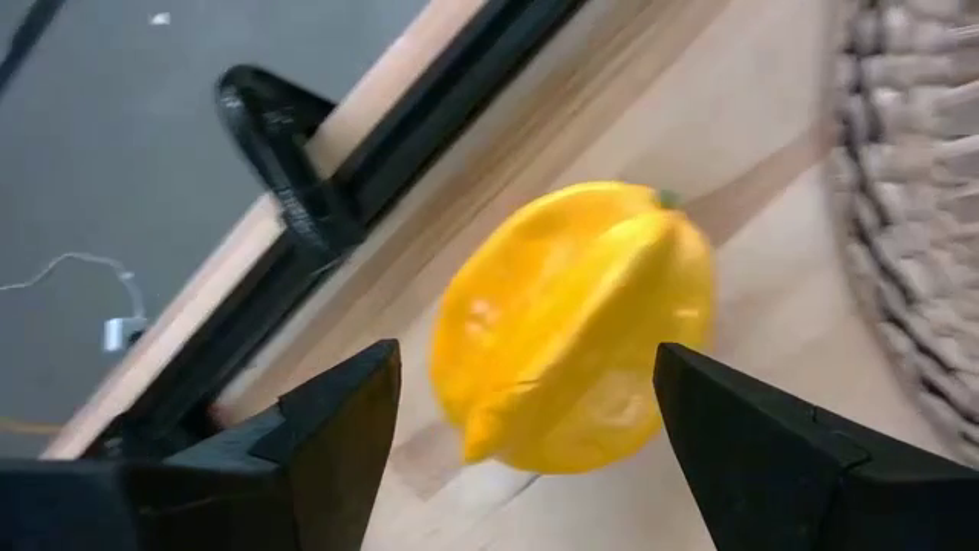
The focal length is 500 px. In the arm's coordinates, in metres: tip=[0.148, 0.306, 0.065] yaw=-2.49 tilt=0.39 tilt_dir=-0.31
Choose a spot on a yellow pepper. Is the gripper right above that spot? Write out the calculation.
Yellow pepper: at (583, 288)
Where the gripper would land: (553, 344)
Offset right in the picture ≈ 0.009 m
Offset up in the picture ≈ 0.016 m
Picture right, in the arm's axes = (cos(yaw), sin(yaw)) = (cos(-2.49), sin(-2.49)) = (-0.795, -0.606)
Picture up, in the arm's axes = (-sin(yaw), cos(yaw)) = (0.606, -0.795)
Move = offset right × picture right + offset up × picture up = 0.009 × (-0.795, -0.606) + 0.016 × (0.606, -0.795) = (0.003, -0.018) m
Goal = tip + move = (0.148, 0.306) + (0.003, -0.018) = (0.151, 0.288) m
Length of the move = √(0.003² + (-0.018)²) = 0.018 m
Lined up (within 0.02 m)? 0.018 < 0.02, so yes
